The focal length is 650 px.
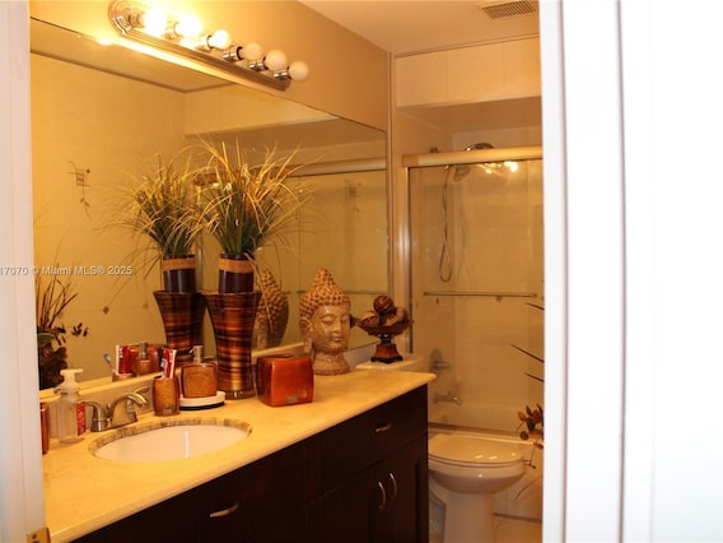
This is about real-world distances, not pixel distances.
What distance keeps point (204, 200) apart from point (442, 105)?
5.71 feet

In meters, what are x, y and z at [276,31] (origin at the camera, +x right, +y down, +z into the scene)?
(-0.33, -0.94, 2.54)

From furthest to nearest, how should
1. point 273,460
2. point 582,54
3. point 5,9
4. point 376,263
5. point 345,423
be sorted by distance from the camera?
1. point 376,263
2. point 345,423
3. point 273,460
4. point 5,9
5. point 582,54

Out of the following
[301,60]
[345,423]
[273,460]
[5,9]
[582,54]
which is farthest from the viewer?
[301,60]

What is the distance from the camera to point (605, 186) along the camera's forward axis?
1.33 feet

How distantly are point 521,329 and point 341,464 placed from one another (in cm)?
191

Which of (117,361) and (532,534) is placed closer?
(117,361)

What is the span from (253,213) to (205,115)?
404 mm

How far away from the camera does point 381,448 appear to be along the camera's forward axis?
2167 millimetres

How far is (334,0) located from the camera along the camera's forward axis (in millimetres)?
2689

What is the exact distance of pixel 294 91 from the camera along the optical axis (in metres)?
2.65

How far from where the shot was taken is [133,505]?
1231 mm

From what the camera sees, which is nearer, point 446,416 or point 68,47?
point 68,47

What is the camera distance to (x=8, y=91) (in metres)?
0.74

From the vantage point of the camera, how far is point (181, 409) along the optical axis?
1.91 metres

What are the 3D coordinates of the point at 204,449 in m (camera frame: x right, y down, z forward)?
(-0.43, 0.49, 1.80)

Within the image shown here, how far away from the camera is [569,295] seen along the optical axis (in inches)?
16.8

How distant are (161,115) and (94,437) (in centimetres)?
97

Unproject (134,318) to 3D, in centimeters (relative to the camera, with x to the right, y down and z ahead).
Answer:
(-67, 14, 193)

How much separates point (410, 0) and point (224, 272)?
149cm

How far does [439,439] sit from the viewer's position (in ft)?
10.5

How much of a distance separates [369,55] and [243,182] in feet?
4.92

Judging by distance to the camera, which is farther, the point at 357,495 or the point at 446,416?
the point at 446,416
